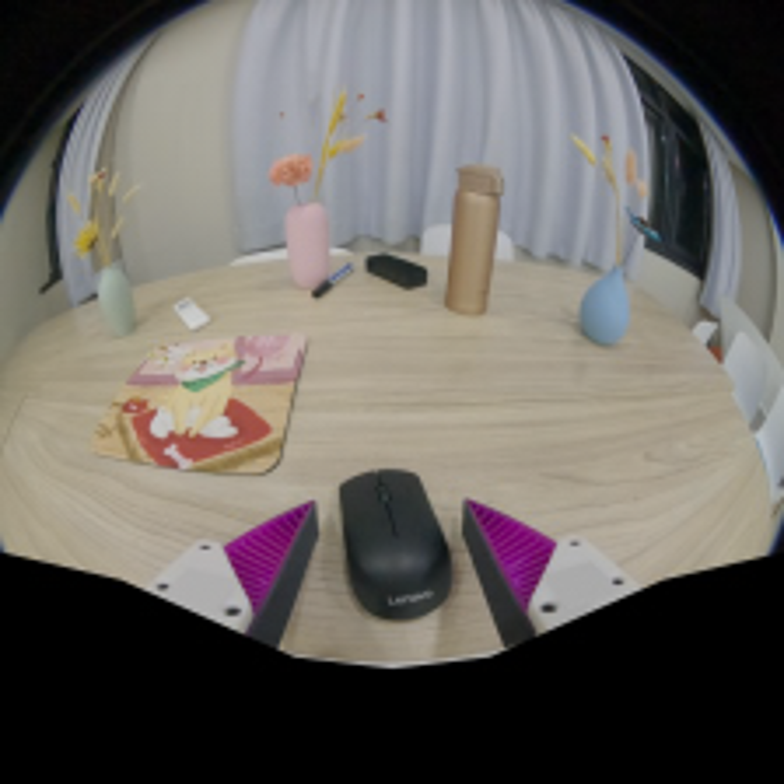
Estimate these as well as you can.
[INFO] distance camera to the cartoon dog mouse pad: 0.27 m
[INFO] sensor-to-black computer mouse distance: 0.15 m
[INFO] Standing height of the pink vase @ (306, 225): 0.13 m
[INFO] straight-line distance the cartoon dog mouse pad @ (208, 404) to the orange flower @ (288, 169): 0.33 m
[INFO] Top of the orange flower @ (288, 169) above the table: 0.23 m
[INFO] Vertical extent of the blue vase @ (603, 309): 0.10 m
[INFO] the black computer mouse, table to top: 0.04 m
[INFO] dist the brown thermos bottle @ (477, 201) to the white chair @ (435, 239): 0.66 m
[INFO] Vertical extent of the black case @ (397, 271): 0.03 m
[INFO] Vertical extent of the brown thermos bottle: 0.20 m
